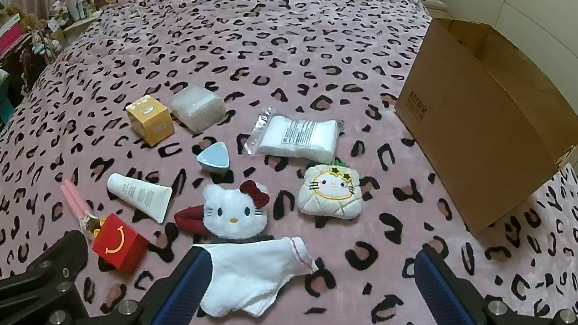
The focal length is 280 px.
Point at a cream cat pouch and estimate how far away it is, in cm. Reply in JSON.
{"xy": [331, 198], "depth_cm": 30.8}
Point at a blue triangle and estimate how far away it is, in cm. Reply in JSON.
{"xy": [213, 157], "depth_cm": 33.9}
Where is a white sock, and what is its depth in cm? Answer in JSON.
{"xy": [251, 276], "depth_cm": 24.7}
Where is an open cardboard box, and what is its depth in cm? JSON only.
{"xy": [490, 124], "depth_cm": 25.0}
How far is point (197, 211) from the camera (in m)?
0.298
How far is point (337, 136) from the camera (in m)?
0.364
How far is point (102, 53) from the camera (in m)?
0.583
